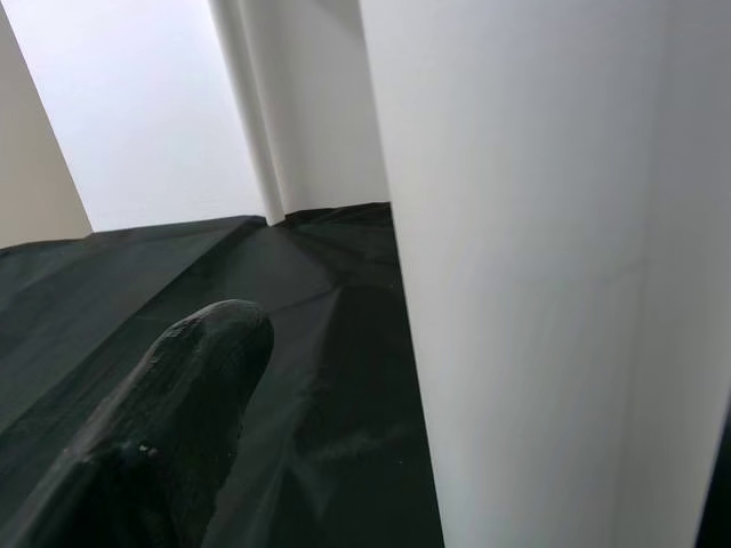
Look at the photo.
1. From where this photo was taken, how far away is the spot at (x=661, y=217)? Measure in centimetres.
about 4.1 centimetres
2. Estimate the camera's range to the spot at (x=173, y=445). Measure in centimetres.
about 6.0 centimetres
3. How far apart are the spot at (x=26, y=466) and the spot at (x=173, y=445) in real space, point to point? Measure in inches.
about 8.7 inches
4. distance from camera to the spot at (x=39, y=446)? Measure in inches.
about 9.1 inches
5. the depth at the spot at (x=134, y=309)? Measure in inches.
about 15.2 inches
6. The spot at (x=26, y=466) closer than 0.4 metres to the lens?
yes
